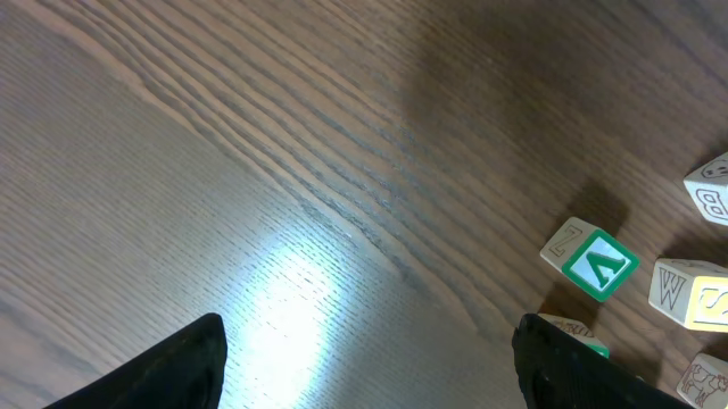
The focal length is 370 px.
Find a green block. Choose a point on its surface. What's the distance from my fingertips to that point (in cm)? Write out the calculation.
Where the fingertips would meet: at (362, 335), depth: about 9.5 cm
Green block: at (603, 263), depth: about 19.2 cm
Ahead = object depth - fingertip depth = 19.2 - 9.5 = 9.7 cm
Right of the fingertips: about 12.5 cm
Down from the fingertips: about -0.3 cm
Total distance = sqrt(ahead^2 + right^2 + down^2) = sqrt(9.7^2 + 12.5^2 + (-0.3)^2) = 15.8 cm
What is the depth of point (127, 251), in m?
0.249
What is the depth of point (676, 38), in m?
0.198
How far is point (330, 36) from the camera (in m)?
0.214
